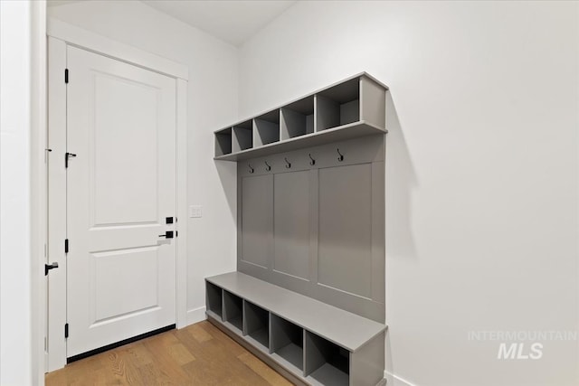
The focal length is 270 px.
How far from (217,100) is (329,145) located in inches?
60.2

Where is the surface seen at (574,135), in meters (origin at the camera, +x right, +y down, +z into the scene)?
(1.28, -0.26, 1.23)

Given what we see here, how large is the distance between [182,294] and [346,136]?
2143 mm

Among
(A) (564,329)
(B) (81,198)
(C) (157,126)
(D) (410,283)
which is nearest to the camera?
(A) (564,329)

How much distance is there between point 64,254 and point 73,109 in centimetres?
112

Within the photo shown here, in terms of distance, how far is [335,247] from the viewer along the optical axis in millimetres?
2131

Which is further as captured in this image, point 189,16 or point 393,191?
point 189,16

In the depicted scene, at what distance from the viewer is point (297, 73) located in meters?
2.50

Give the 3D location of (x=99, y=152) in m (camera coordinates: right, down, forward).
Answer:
(-1.56, -0.33, 2.24)

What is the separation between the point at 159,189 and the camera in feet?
8.36

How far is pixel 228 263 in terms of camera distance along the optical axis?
3.04 m

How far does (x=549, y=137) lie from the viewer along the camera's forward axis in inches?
50.7

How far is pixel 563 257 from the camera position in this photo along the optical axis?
1.25m

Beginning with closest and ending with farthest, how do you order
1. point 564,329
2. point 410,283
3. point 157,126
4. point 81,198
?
point 564,329 → point 410,283 → point 81,198 → point 157,126

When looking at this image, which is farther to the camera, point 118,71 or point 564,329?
point 118,71

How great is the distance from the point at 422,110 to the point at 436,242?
82 cm

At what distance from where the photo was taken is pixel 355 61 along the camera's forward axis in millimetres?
2047

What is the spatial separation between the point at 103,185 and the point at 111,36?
126cm

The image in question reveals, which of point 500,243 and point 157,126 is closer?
point 500,243

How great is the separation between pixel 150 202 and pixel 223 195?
2.45 ft

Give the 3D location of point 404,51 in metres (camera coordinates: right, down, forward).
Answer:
(0.75, -0.92, 1.78)

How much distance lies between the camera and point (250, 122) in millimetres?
2596

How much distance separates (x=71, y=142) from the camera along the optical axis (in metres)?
2.10
